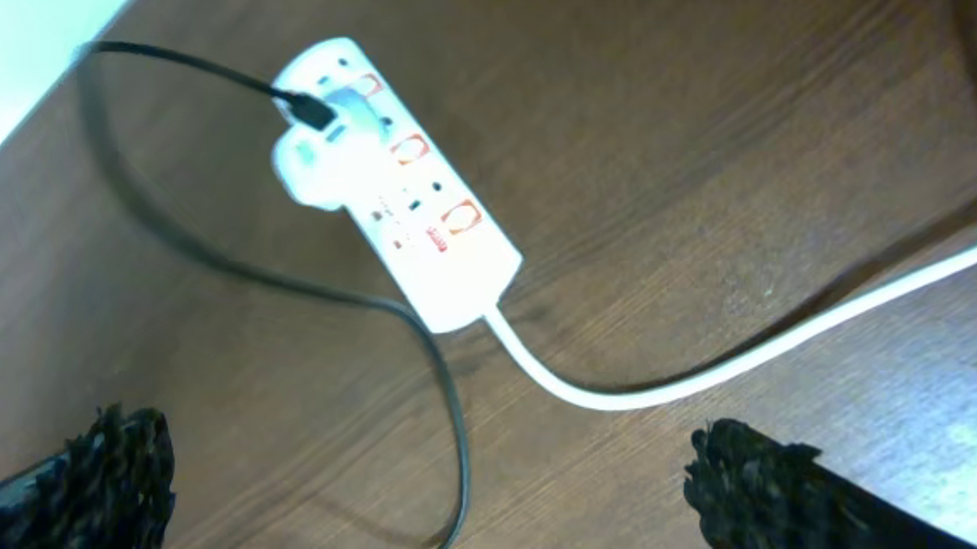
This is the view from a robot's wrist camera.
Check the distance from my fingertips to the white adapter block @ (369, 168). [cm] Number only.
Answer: 25.0
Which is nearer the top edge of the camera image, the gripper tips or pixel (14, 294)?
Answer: pixel (14, 294)
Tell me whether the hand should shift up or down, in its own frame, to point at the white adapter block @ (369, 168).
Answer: down
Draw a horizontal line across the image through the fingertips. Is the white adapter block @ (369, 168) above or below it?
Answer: above
